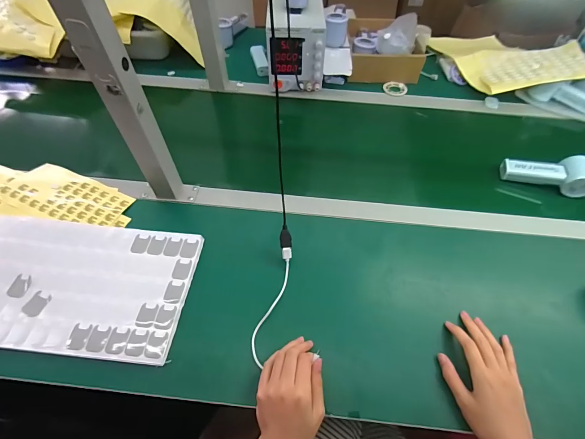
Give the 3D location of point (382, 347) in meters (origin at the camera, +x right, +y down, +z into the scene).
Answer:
(0.125, 0.177, 0.437)

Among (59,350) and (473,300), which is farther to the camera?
(473,300)

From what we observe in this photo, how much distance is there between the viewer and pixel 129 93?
1.352 ft

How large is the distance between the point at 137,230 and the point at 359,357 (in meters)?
0.400

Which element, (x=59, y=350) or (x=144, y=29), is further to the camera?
(x=144, y=29)

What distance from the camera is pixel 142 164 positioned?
51.0cm

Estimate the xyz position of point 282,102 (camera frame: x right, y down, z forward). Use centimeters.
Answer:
(-2.4, -29.7, 80.0)

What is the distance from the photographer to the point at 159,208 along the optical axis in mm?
577

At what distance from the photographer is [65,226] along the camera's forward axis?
0.542 metres

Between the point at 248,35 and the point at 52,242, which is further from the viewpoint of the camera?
the point at 248,35

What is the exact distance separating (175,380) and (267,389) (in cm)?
12.7

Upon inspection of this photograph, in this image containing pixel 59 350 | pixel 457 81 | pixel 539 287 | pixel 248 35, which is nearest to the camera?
pixel 59 350

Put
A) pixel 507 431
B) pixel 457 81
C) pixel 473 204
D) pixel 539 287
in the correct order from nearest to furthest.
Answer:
pixel 507 431 → pixel 539 287 → pixel 473 204 → pixel 457 81

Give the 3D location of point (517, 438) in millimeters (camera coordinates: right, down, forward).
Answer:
(254, 247, 354)

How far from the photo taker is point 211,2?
636 millimetres

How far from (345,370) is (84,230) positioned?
466 millimetres

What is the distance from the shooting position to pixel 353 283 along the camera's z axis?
19.01 inches

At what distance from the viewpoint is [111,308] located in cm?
46.4

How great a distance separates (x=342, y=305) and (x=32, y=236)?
507 millimetres

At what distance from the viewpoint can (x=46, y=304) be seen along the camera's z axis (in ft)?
1.527

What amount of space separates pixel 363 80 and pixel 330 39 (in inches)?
5.22

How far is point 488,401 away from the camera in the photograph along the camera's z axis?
367 millimetres

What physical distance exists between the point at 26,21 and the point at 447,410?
1133 mm
